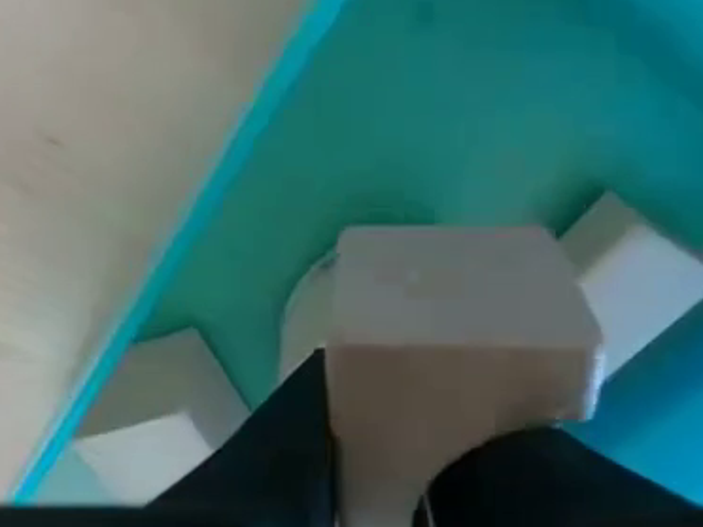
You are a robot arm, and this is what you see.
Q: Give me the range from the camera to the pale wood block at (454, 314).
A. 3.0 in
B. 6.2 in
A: A
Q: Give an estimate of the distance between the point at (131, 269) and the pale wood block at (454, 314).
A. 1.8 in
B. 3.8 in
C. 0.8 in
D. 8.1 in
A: B
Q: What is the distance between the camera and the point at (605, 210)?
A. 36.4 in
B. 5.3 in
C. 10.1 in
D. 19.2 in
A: B
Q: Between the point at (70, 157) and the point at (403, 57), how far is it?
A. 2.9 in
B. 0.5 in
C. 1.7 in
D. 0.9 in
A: A
